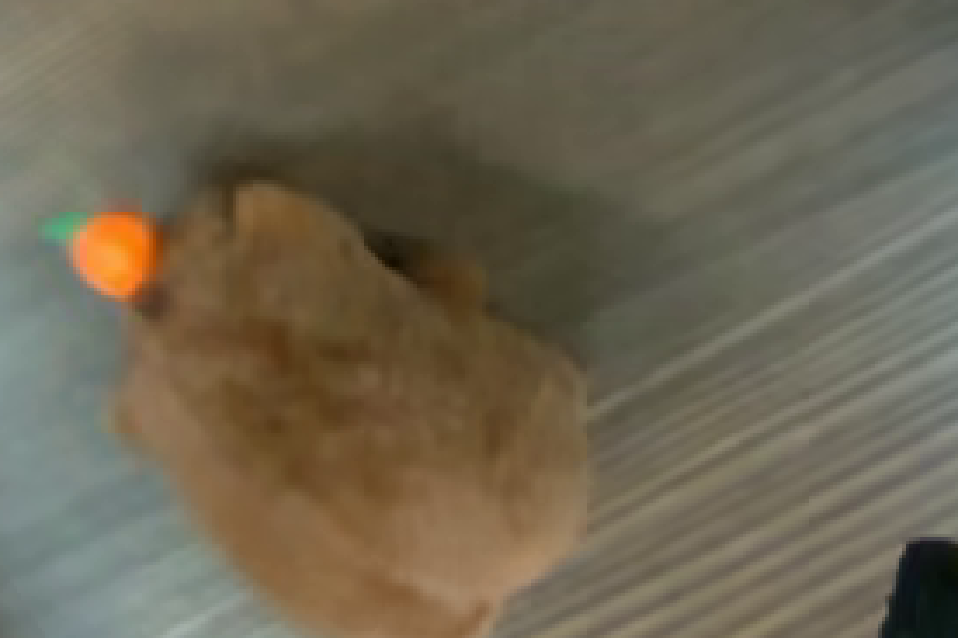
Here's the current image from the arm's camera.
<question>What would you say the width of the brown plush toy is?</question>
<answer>107 mm</answer>
